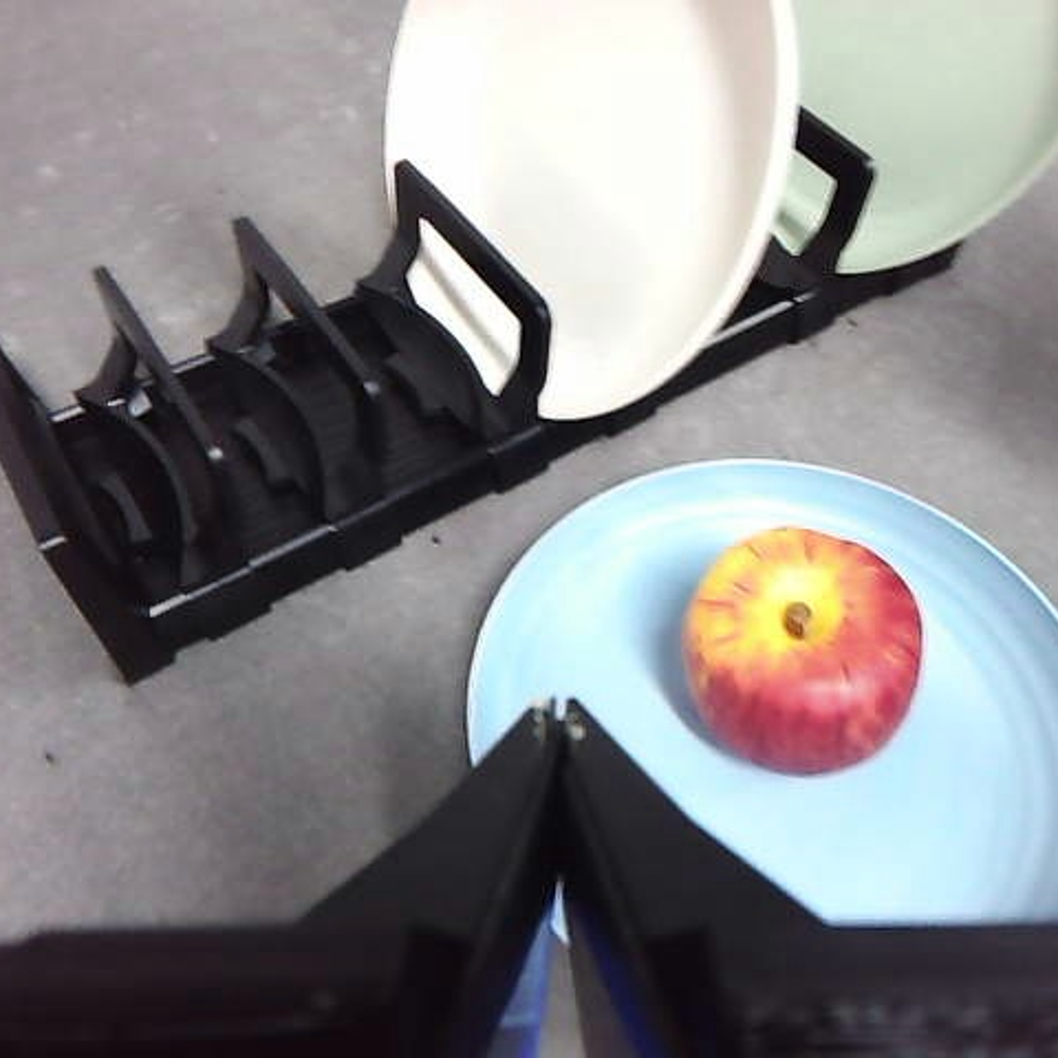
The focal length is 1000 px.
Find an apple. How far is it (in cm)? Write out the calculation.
Position in the image: (805, 646)
Edge pixels: (685, 613), (913, 689)
Size in the image = √((913 - 685)² + (689 - 613)²) = 240 px
True size ≈ 6.8 cm
Distance from the camera = focal length · true size / size in the image = 1000 · 6.8 / 240 = 28.3 cm
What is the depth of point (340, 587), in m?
0.369
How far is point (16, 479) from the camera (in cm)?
29.5
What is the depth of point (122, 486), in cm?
37.1
